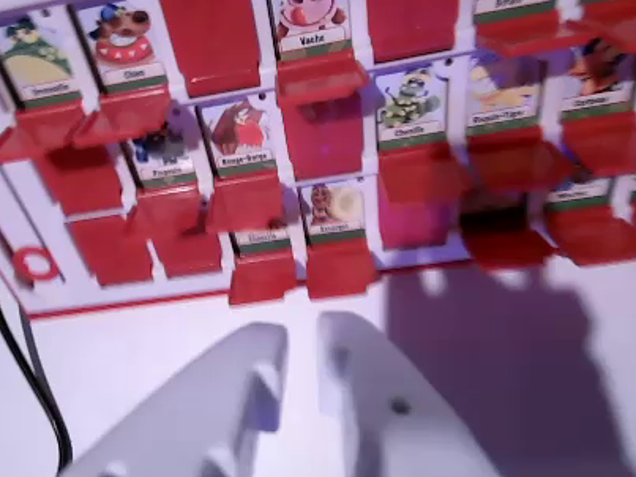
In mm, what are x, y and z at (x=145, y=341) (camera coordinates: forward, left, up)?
(246, 80, -48)

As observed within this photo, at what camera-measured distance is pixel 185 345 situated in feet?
0.804

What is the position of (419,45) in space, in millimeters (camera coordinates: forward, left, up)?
(183, -32, 61)

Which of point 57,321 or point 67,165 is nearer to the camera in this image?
point 67,165

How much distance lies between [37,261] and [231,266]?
84mm

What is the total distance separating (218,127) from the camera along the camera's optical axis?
0.659ft

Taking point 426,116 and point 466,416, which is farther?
point 466,416

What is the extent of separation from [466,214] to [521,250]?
2.7 cm

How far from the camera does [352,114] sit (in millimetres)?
195

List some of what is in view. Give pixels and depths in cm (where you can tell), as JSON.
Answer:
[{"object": "black cable", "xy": [13, 348]}, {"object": "raised card", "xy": [240, 135], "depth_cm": 20.4}, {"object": "cow card", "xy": [308, 8], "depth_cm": 17.8}]

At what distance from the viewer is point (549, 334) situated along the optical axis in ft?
0.790

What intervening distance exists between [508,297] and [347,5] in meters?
0.138

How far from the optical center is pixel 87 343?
0.248 m

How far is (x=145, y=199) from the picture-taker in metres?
0.207

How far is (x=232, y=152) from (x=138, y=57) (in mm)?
47

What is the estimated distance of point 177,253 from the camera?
0.225 metres

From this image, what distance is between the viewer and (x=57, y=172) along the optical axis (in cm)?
19.8

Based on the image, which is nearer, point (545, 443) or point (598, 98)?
point (598, 98)
